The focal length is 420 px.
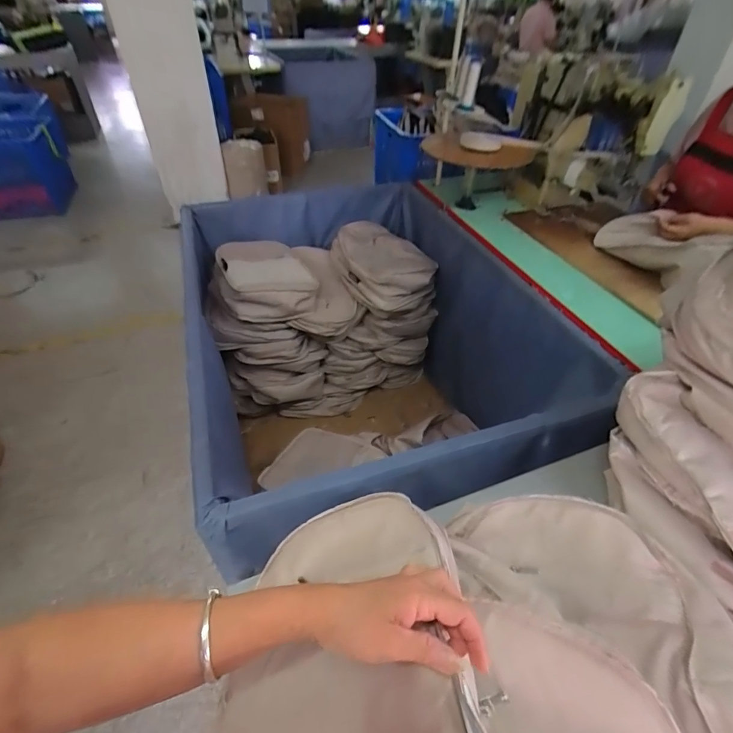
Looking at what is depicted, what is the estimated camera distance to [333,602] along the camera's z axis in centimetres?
33.0

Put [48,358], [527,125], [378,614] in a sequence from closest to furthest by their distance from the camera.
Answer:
[378,614] < [527,125] < [48,358]

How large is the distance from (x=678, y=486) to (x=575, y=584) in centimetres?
17.7

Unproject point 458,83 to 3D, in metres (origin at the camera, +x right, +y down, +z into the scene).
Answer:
(0.270, -0.829, 1.230)

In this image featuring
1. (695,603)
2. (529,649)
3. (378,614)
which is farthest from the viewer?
(695,603)

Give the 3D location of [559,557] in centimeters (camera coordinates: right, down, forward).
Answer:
(24.9, 24.6, 54.0)

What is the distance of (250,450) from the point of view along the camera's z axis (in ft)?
5.03

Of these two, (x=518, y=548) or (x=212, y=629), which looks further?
(x=518, y=548)

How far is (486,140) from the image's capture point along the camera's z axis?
4.195 feet

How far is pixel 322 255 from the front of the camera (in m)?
1.54

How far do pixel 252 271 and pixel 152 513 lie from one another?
2.841 feet

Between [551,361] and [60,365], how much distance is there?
1.87 m

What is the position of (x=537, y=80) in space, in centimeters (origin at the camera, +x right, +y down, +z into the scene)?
(51.3, -85.8, 126.0)

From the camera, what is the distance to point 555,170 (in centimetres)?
130.3

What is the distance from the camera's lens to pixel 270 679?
42.0 centimetres

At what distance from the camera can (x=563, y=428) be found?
764 millimetres

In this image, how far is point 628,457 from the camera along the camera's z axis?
1.936 ft

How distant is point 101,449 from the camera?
59.09 inches

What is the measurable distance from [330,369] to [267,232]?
554 mm

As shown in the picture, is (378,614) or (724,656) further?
(724,656)

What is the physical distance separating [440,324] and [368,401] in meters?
0.42

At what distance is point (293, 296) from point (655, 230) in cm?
104.6

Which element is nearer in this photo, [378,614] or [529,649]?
[378,614]
